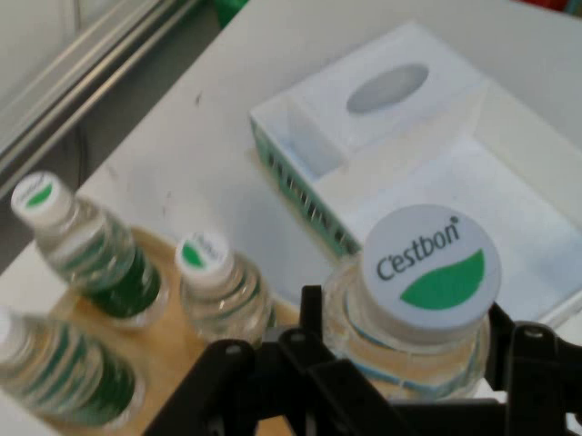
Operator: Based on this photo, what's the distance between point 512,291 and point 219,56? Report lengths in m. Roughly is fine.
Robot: Somewhere around 0.43 metres.
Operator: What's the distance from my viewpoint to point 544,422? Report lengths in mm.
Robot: Maybe 96 millimetres.
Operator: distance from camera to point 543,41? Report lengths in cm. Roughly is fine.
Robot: 62 centimetres from the camera.
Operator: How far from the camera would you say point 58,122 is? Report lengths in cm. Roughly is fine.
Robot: Around 70 centimetres.
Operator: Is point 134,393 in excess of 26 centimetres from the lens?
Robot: Yes
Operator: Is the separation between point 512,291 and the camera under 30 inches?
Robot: Yes
